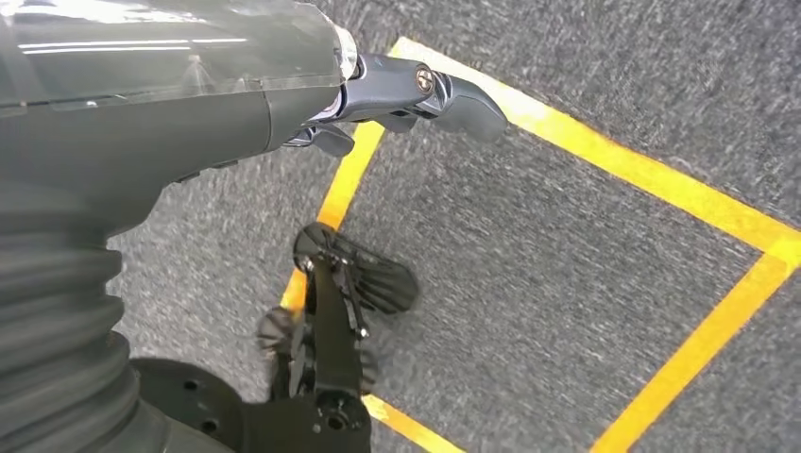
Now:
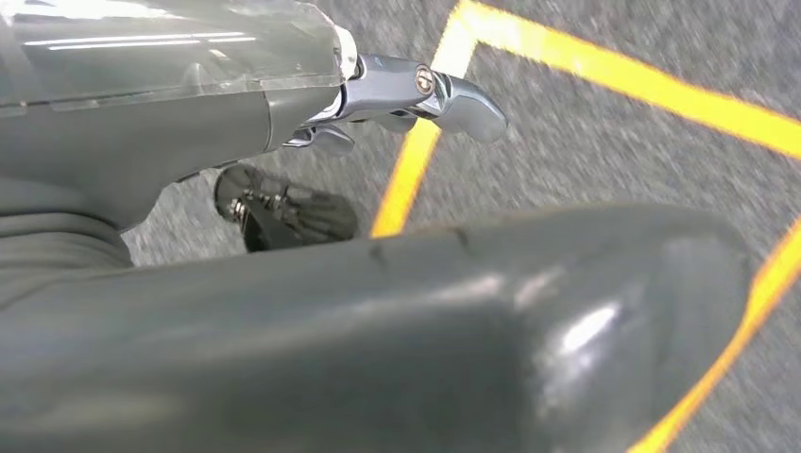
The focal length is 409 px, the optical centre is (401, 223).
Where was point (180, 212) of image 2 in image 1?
[215, 256]
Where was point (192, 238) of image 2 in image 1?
[223, 282]
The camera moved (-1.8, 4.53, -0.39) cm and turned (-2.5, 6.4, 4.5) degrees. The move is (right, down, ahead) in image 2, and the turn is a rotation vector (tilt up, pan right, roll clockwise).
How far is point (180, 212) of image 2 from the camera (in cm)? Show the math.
Same point in image 1: (215, 256)
Lens distortion: small
With the camera's turn undone = (215, 256) rotated by (2.5, -6.4, -4.5) degrees = (160, 257)
Parallax in y = 257 - 212 = 45 px
Pixels from centre = 257 - 223 = 34 px
Depth = (focal length · move down - pixels from centre · move ahead) / parallax = (409 · 4.53 - 34 · (-0.39)) / 45 = (1852.77 - (-13.26)) / 45 = 1866.03 / 45 = 41.5 cm
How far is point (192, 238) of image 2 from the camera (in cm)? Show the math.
Same point in image 1: (223, 282)
Lens distortion: small
With the camera's turn undone = (223, 282) rotated by (2.5, -6.4, -4.5) degrees = (172, 283)
Parallax in y = 283 - 238 = 45 px
Pixels from centre = 283 - 223 = 60 px
Depth = (focal length · move down - pixels from centre · move ahead) / parallax = (409 · 4.53 - 60 · (-0.39)) / 45 = (1852.77 - (-23.4)) / 45 = 1876.17 / 45 = 41.7 cm
